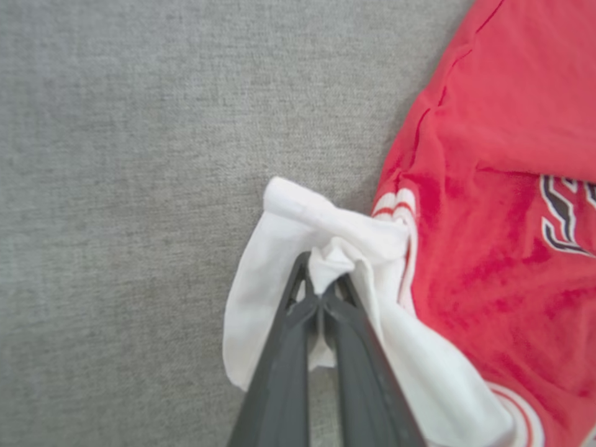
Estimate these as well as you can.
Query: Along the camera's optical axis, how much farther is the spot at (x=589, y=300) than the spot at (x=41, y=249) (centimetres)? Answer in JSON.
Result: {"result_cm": 3.4}
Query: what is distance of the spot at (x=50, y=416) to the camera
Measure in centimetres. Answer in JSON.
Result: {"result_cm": 10.0}
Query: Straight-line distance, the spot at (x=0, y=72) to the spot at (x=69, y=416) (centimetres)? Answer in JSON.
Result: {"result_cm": 12.5}
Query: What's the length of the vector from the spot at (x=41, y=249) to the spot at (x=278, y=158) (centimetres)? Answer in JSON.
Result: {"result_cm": 8.6}
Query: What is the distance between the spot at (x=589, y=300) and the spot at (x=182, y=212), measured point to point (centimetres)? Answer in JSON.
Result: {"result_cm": 19.5}
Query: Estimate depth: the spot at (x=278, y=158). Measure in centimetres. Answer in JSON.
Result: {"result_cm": 11.9}
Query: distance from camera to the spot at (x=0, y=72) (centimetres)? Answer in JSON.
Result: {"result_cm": 11.2}
